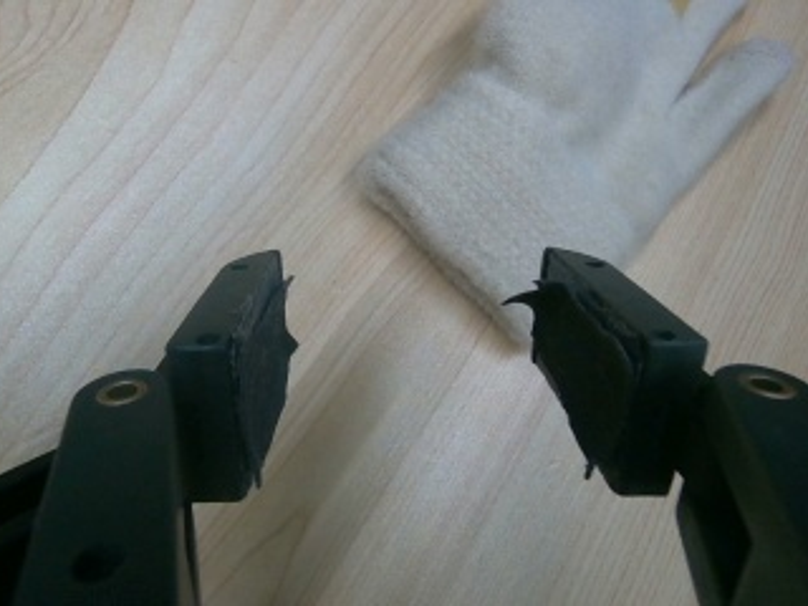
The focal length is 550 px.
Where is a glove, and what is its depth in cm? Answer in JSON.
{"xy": [549, 157], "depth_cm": 17.7}
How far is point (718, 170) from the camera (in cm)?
20.0
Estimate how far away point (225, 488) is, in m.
0.081
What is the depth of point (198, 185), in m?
0.156
